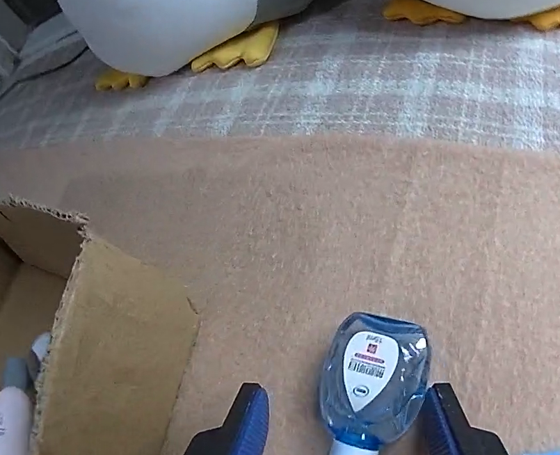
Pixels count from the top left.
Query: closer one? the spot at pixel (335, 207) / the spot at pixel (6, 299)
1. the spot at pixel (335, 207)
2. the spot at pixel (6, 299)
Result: 1
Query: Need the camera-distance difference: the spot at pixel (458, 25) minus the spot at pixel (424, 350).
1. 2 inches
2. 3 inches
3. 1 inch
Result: 2
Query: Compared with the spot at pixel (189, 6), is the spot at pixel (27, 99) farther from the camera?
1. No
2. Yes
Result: 2
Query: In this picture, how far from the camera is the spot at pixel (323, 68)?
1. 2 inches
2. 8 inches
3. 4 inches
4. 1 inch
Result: 2
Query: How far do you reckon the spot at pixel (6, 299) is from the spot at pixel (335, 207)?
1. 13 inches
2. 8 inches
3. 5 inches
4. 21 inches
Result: 2
